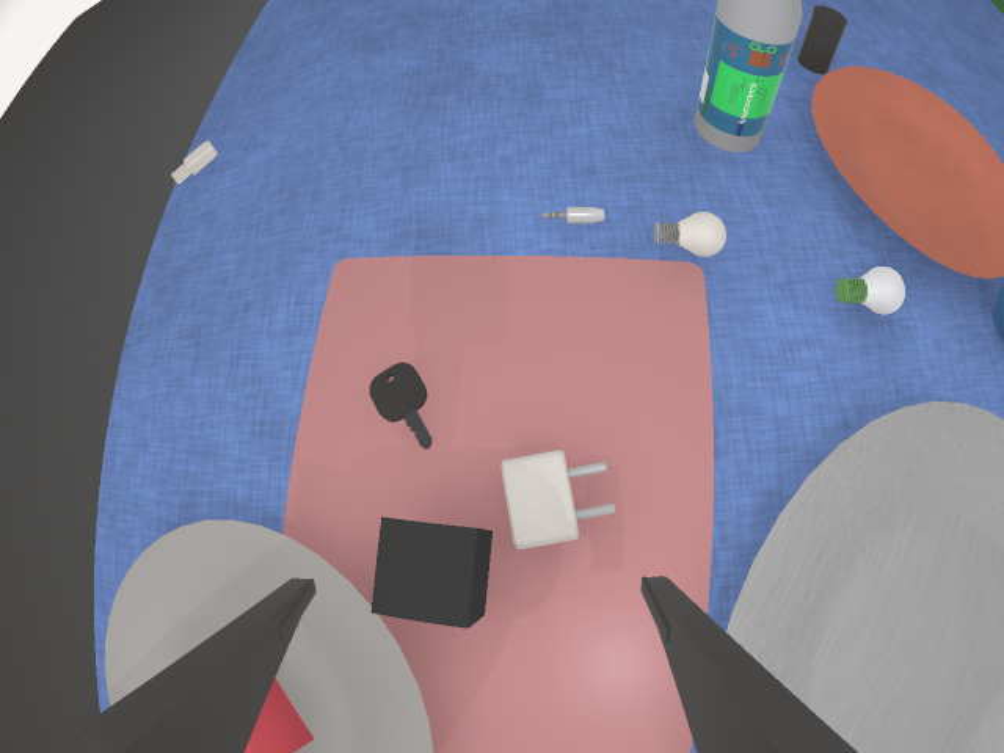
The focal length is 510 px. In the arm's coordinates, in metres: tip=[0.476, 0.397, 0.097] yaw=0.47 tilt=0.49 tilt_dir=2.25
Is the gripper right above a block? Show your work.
Block: pixel (432, 573)
Going straight down, the gripper lands at: (514, 572)
Gap right in the picture: about -0.027 m
Gap up in the picture: about 0.002 m
Picture right, in the arm's axes = (cos(yaw), sin(yaw)) = (cos(0.47), sin(0.47)) = (0.892, 0.453)
Picture up, in the arm's axes = (-sin(yaw), cos(yaw)) = (-0.453, 0.892)
Move = gap right * picture right + gap up * picture up = -0.027 * (0.892, 0.453) + 0.002 * (-0.453, 0.892) = (-0.025, -0.010) m
Target = tip + move = (0.476, 0.397) + (-0.025, -0.010) = (0.451, 0.387) m
Length of the move = sqrt((-0.025)^2 + (-0.010)^2) = 0.027 m
Lined up (within 0.02 m)? 0.027 >= 0.02, so no
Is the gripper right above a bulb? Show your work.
Bulb: pixel (694, 234)
Going straight down, the gripper lands at: (514, 572)
Gap right in the picture: about 0.100 m
Gap up in the picture: about 0.159 m
Picture right, in the arm's axes = (cos(yaw), sin(yaw)) = (cos(0.47), sin(0.47)) = (0.892, 0.453)
Picture up, in the arm's axes = (-sin(yaw), cos(yaw)) = (-0.453, 0.892)
Move = gap right * picture right + gap up * picture up = 0.100 * (0.892, 0.453) + 0.159 * (-0.453, 0.892) = (0.017, 0.187) m
Target = tip + move = (0.476, 0.397) + (0.017, 0.187) = (0.493, 0.584) m
Length of the move = sqrt(0.017^2 + 0.187^2) = 0.188 m
Lined up (within 0.02 m)? 0.188 >= 0.02, so no
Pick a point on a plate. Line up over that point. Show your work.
Plate: pixel (322, 659)
Going straight down, the gripper lands at: (514, 572)
Gap right in the picture: about -0.095 m
Gap up in the picture: about -0.047 m
Picture right, in the arm's axes = (cos(yaw), sin(yaw)) = (cos(0.47), sin(0.47)) = (0.892, 0.453)
Picture up, in the arm's axes = (-sin(yaw), cos(yaw)) = (-0.453, 0.892)
Move = gap right * picture right + gap up * picture up = -0.095 * (0.892, 0.453) + (-0.047) * (-0.453, 0.892) = (-0.063, -0.085) m
Target = tip + move = (0.476, 0.397) + (-0.063, -0.085) = (0.413, 0.312) m
Length of the move = sqrt((-0.063)^2 + (-0.085)^2) = 0.106 m
Lined up before moving (within 0.02 m)? 0.106 >= 0.02, so no
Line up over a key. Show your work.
Key: pixel (402, 399)
Going straight down, the gripper lands at: (514, 572)
Gap right in the picture: about -0.054 m
Gap up in the picture: about 0.086 m
Picture right, in the arm's axes = (cos(yaw), sin(yaw)) = (cos(0.47), sin(0.47)) = (0.892, 0.453)
Picture up, in the arm's axes = (-sin(yaw), cos(yaw)) = (-0.453, 0.892)
Move = gap right * picture right + gap up * picture up = -0.054 * (0.892, 0.453) + 0.086 * (-0.453, 0.892) = (-0.087, 0.052) m
Target = tip + move = (0.476, 0.397) + (-0.087, 0.052) = (0.389, 0.449) m
Length of the move = sqrt((-0.087)^2 + 0.052^2) = 0.101 m
Lined up before moving (within 0.02 m)? 0.101 >= 0.02, so no
